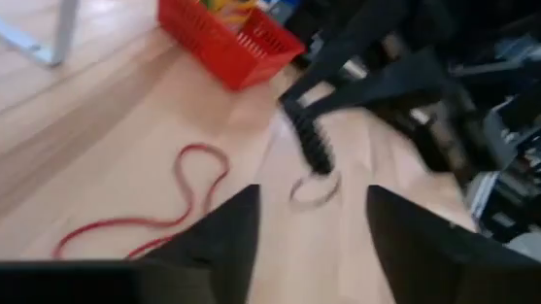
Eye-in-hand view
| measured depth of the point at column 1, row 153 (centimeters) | 18 |
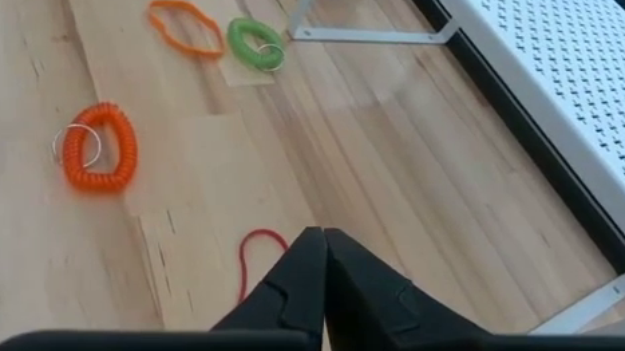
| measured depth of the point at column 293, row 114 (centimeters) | 33 |
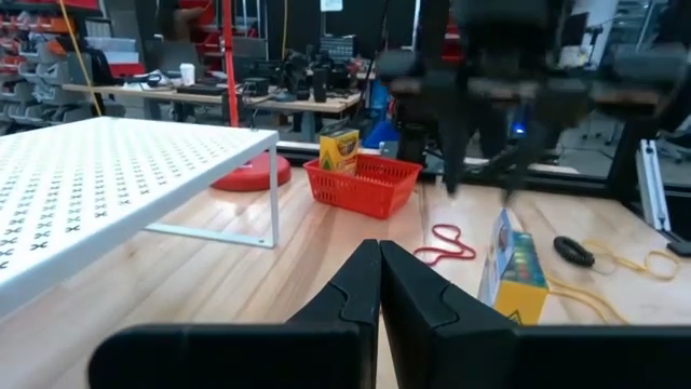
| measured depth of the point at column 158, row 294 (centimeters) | 33 |
